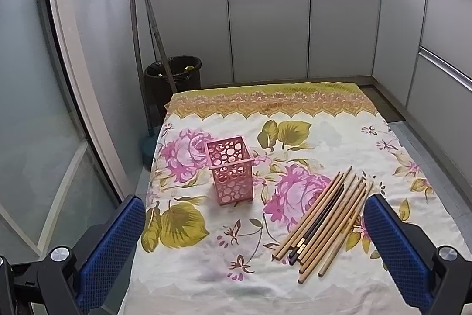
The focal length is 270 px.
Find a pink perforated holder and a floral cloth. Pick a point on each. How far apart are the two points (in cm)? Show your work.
Pink perforated holder: pixel (231, 171), depth ≈ 45.4 cm
Floral cloth: pixel (256, 309), depth ≈ 31.8 cm
Gap across the image ≈ 19.0 cm
Depth gap = 45.4 − 31.8 = 13.6 cm
Distance = √(gap across the image² + depth gap²) = √(19.0² + 13.6²) = 23.4 cm
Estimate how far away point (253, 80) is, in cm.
144.1
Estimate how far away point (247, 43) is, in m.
1.320
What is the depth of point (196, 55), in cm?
132.0
